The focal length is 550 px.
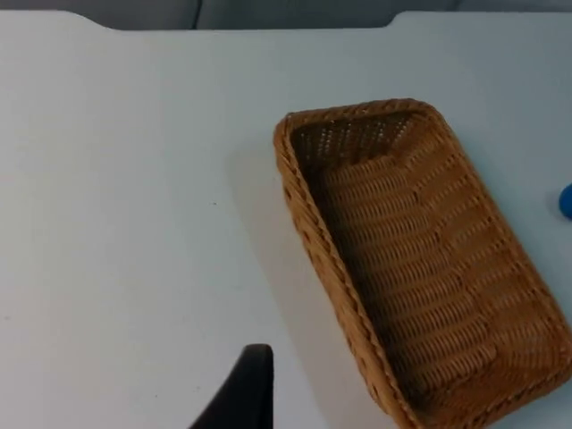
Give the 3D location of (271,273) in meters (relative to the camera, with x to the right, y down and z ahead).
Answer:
(-0.016, 0.044, 0.493)

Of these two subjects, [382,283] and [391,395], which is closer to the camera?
[391,395]

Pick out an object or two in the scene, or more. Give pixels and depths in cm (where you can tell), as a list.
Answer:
- ball [567,202]
- basket [308,223]: 46.3 cm

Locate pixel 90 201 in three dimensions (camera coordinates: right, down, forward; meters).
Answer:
(-0.171, -0.020, 0.474)

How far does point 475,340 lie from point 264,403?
1.538 feet

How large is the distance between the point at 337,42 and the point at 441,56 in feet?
0.511

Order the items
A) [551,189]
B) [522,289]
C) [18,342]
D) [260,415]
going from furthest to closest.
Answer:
[551,189] > [522,289] > [18,342] > [260,415]

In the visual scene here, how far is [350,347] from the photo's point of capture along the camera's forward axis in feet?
1.558

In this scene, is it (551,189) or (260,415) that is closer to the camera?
(260,415)

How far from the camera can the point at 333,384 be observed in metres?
0.457

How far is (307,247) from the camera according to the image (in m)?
0.503

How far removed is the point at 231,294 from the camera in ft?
1.540

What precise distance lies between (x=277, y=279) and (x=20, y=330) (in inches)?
8.16

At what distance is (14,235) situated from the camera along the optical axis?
1.438 feet

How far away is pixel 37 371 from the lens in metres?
0.392

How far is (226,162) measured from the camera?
542 mm

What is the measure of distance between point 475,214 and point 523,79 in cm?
34.0

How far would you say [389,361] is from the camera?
47.5 centimetres
